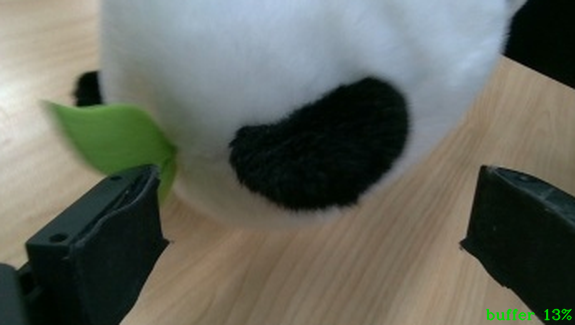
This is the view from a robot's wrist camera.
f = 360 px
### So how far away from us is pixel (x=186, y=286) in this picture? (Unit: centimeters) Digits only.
16.9

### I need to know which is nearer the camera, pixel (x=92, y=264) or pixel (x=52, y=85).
pixel (x=92, y=264)

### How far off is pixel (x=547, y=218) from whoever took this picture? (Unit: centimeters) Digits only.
6.9

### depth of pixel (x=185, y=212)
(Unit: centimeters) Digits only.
19.8

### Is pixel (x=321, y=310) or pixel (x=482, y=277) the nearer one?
pixel (x=321, y=310)

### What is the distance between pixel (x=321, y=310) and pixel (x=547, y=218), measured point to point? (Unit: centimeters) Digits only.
12.9

